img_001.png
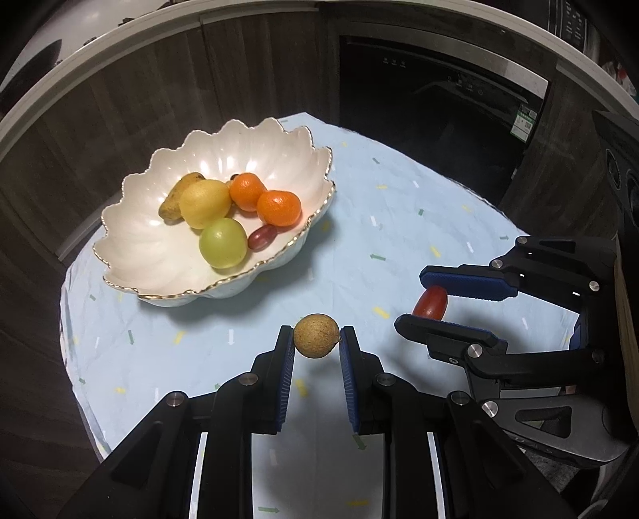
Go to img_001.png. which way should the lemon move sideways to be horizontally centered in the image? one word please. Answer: right
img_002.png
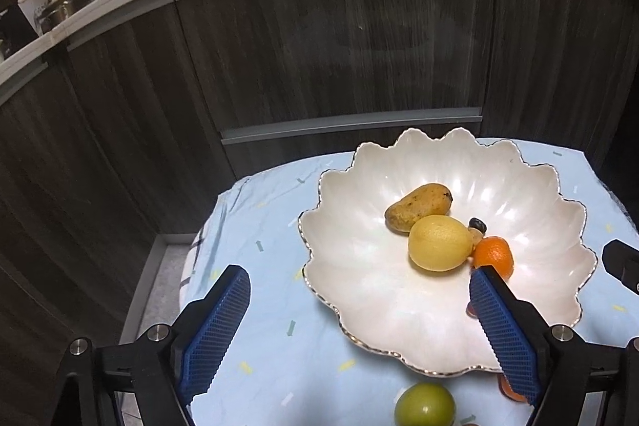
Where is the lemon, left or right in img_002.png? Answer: right
